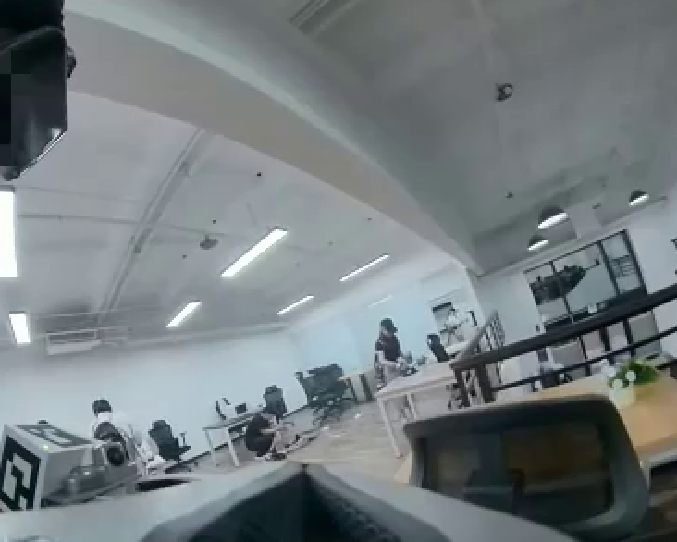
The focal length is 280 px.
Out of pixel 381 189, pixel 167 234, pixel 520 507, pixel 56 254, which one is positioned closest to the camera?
pixel 520 507

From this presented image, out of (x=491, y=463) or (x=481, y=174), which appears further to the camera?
(x=481, y=174)

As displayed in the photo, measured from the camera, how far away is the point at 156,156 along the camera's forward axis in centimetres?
217.3

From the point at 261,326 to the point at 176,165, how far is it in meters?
5.02

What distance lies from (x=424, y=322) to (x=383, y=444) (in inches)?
127.12

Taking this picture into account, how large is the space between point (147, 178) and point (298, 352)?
17.679 feet

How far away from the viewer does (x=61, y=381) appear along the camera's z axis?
11.198 ft

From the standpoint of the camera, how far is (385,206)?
196.9 cm

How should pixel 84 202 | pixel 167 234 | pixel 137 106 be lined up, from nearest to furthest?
1. pixel 137 106
2. pixel 84 202
3. pixel 167 234

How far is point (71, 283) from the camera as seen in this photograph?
300.2cm

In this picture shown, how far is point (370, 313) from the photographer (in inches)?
246.76

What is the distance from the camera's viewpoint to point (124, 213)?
99.53 inches

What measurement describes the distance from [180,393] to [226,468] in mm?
2040

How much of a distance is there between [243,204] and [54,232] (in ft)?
7.60

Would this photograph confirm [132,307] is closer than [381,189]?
No

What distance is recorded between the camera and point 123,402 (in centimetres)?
405.8

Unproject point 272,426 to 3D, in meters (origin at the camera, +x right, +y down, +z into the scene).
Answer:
(-1.102, 2.635, 4.177)

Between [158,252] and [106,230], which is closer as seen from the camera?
[106,230]

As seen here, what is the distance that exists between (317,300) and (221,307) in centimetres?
231.0

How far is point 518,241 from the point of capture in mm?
7027

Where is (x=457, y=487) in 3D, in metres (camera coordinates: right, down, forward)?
(0.181, 0.299, 0.312)

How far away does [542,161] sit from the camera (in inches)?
188.12

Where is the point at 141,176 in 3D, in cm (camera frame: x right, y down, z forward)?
(-181.0, -96.4, 226.3)
